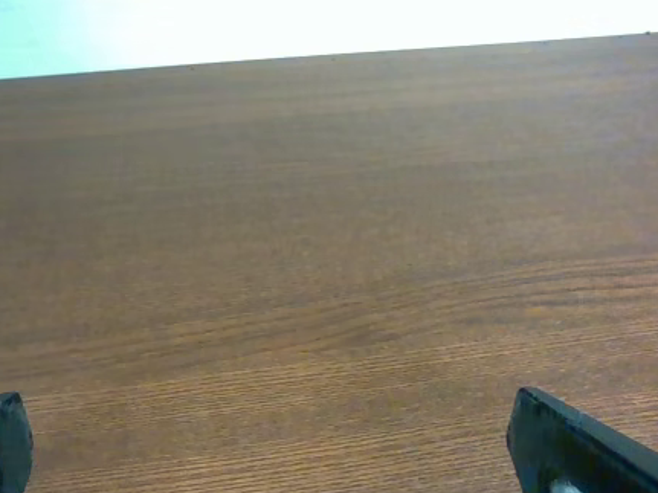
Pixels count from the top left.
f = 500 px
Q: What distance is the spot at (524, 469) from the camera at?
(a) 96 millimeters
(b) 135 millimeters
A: a
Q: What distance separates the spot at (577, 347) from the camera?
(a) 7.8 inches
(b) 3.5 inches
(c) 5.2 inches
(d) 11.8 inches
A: d
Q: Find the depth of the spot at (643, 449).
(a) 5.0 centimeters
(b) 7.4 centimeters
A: b
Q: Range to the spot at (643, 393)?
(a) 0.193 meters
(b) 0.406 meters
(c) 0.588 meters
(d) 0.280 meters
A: d
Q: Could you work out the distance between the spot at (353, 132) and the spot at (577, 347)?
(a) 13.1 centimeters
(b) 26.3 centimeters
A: b
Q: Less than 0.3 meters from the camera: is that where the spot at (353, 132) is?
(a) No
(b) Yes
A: a
